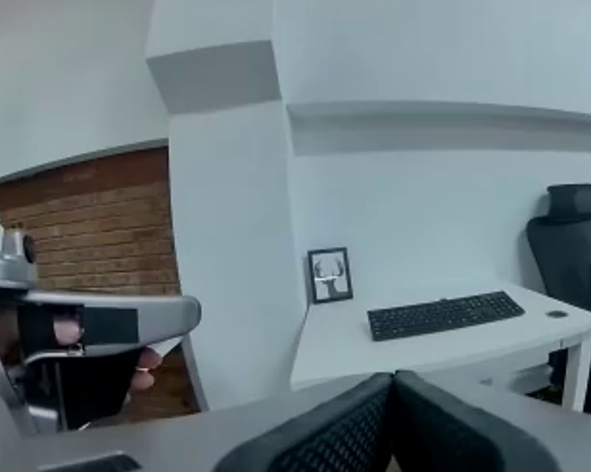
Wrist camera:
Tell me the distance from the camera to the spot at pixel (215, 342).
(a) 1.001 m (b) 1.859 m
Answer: (a) 1.001 m
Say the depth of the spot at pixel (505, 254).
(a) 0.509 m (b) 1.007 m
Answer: (b) 1.007 m
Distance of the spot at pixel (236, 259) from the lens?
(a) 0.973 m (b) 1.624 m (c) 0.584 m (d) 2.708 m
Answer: (a) 0.973 m
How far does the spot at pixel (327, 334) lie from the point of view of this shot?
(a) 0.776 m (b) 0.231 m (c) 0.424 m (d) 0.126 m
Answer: (a) 0.776 m
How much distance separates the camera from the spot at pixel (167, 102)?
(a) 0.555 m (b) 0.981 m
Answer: (b) 0.981 m
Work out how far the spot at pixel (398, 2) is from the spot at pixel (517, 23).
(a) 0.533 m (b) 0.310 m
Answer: (a) 0.533 m
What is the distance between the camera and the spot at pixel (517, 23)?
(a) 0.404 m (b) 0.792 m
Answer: (b) 0.792 m
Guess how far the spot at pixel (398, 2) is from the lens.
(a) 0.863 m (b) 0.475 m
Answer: (a) 0.863 m
